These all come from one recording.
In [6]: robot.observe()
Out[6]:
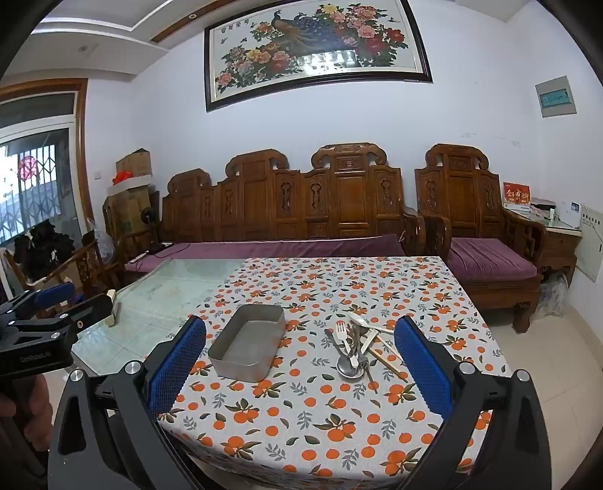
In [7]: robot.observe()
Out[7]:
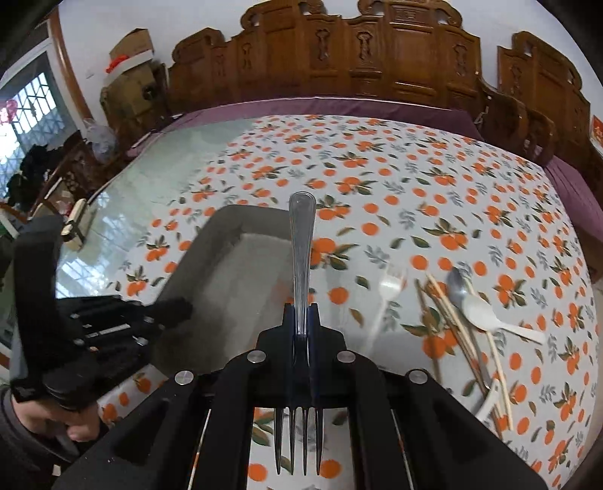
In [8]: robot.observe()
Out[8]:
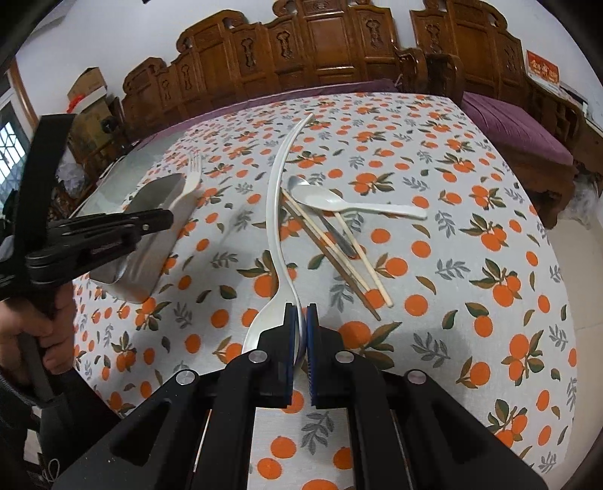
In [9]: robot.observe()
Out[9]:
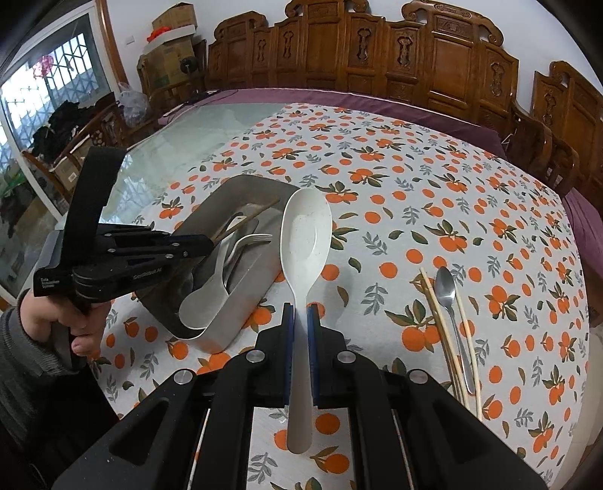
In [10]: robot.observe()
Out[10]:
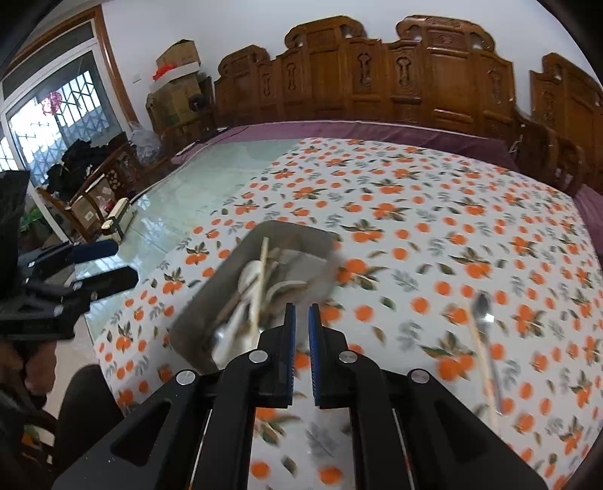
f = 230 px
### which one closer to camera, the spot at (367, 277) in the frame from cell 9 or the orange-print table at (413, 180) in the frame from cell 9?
spot at (367, 277) in the frame from cell 9

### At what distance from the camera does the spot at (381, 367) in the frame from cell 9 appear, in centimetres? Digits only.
18.9

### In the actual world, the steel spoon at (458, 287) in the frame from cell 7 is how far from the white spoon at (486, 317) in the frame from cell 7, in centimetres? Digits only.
5.0

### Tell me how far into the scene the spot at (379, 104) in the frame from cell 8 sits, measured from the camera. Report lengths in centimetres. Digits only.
44.8

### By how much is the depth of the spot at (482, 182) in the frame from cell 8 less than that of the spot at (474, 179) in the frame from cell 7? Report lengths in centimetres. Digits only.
8.0

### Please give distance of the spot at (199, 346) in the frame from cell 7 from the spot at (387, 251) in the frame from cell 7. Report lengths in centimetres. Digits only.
24.6

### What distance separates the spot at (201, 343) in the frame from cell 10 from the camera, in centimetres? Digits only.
26.0

